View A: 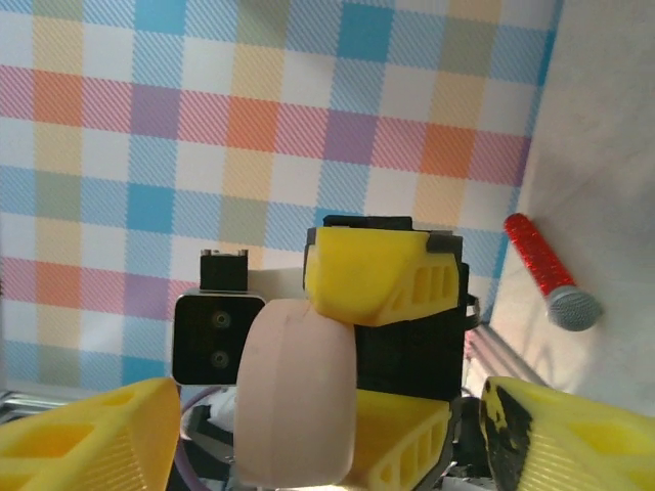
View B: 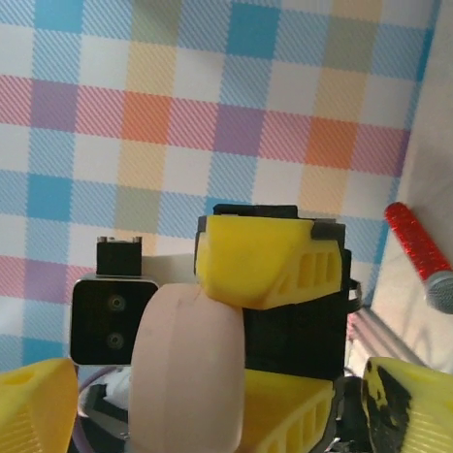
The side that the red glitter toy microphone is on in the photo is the right.
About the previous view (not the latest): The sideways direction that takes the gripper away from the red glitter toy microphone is left.
